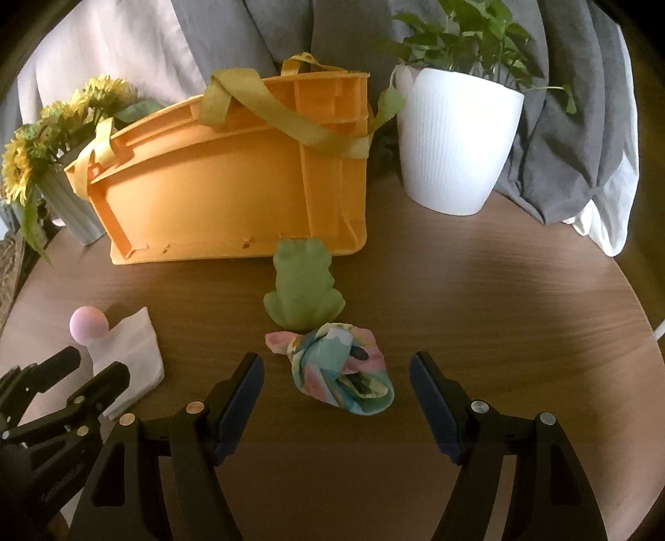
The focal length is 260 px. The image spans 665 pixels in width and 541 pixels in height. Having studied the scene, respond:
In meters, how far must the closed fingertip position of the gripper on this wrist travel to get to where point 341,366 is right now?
0.02

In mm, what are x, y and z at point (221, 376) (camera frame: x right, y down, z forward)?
(-75, 59, 147)

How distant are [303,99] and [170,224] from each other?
0.17 m

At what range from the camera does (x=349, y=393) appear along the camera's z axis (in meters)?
0.11

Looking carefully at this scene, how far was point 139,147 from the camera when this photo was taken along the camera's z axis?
0.13 m

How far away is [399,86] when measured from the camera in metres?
0.18

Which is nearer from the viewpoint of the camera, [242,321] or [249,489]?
[249,489]

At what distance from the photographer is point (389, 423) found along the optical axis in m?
0.13

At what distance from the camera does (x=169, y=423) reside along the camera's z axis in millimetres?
65

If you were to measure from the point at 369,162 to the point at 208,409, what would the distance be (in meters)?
0.37

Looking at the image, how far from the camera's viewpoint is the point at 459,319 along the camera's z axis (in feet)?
0.56

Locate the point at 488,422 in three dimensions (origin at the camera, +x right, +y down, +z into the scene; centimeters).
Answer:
(4.9, 4.3, 6.2)

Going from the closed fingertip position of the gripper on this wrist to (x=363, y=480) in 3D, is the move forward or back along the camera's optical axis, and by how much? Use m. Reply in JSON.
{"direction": "back", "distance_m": 0.023}

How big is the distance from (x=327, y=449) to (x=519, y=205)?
362mm

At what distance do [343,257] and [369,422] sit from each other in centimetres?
13.2

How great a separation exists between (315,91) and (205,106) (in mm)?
63

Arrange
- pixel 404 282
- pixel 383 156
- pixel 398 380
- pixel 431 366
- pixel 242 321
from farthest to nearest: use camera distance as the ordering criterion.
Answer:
pixel 383 156, pixel 404 282, pixel 242 321, pixel 398 380, pixel 431 366

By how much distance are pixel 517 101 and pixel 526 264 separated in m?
0.16

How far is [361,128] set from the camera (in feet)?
0.43

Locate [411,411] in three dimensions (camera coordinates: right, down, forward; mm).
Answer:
(44, 73, 131)

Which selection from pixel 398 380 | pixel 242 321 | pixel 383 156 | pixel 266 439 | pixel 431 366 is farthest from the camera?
pixel 383 156

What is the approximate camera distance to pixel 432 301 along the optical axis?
0.18 metres

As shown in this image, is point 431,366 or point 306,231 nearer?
point 431,366

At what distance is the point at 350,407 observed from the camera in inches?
4.39

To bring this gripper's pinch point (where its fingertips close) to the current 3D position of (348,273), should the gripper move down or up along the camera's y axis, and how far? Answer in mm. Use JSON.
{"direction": "up", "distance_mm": 46}

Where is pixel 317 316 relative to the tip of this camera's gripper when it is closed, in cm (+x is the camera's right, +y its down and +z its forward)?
(-1.3, -1.7, 3.1)

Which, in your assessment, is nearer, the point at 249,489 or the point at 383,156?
the point at 249,489
